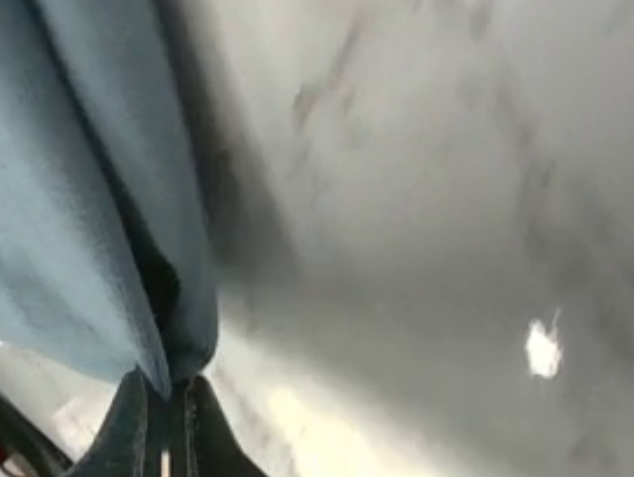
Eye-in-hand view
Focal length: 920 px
Q1. Depth reading at the spot at (x=225, y=464) in inches? No need to be exact. Write numbers in words.
A1. four inches

Q2. Less than 6 inches from the camera: is that where the spot at (x=597, y=164) is?
A2. yes

Q3. Could you tell me how far apart the spot at (x=597, y=164) and the spot at (x=225, y=464) really are in inches? No need to be exact. Write numbers in words.
A3. two inches

Q4. What distance is the spot at (x=85, y=330) from the camera at in inches? No need to be exact. Write numbers in words.
A4. six inches

Q5. how far is the spot at (x=111, y=92) from the spot at (x=85, y=330) in real life
Report lengths in inches. No need to be exact. Write numbers in words.
A5. two inches

Q6. Depth reading at the spot at (x=464, y=246) in inches? No need to be exact. Write numbers in words.
A6. four inches

Q7. Distance of the spot at (x=111, y=92) from the lens in inches? No need to be exact. Write numbers in words.
A7. five inches

